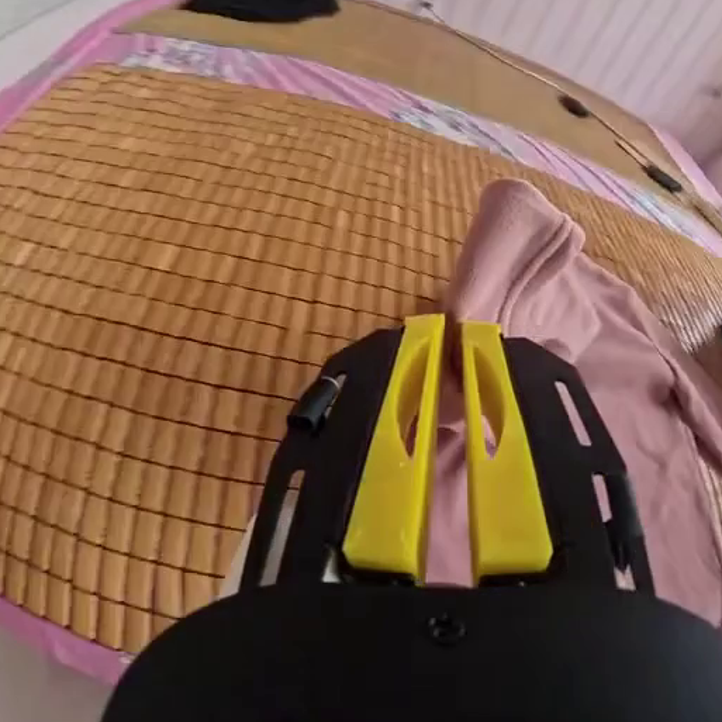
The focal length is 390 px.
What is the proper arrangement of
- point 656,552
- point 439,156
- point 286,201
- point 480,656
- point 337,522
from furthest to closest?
point 439,156 > point 286,201 > point 656,552 > point 337,522 > point 480,656

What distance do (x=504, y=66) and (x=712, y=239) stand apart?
1.03 m

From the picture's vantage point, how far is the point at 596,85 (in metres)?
1.41

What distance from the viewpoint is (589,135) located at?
1.02m

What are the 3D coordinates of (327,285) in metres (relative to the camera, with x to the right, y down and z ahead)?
(-0.043, -0.090, 0.478)

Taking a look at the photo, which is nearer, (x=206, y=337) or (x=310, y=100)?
(x=206, y=337)

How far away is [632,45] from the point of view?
1181mm

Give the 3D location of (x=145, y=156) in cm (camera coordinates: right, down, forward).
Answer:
(-35.5, -29.9, 53.4)

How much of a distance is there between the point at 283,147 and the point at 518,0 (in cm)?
155.0

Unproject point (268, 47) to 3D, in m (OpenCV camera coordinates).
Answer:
(-0.289, -0.782, 0.820)

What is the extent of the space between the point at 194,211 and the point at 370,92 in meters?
0.55

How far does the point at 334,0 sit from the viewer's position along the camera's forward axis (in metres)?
1.08

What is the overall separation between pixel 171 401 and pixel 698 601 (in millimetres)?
664

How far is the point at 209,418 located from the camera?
370 mm

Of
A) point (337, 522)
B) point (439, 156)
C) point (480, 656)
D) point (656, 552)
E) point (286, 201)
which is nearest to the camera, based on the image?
point (480, 656)

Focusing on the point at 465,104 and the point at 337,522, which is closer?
the point at 337,522

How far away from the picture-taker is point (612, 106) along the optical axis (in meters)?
1.37

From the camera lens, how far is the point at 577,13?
114.3cm

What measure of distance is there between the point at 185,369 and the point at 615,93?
222.0cm

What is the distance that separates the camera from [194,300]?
429 millimetres

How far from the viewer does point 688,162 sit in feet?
4.20

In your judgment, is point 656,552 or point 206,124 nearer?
point 656,552
